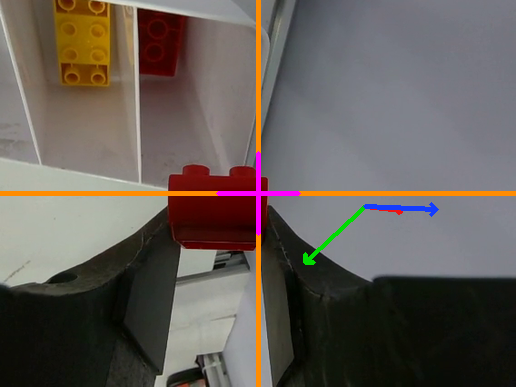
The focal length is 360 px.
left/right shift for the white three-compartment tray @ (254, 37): 1.4 cm right.
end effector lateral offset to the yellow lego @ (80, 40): 9.0 cm left.
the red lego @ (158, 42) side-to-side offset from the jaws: 4.4 cm left.
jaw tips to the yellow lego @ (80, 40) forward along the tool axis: 12.0 cm.
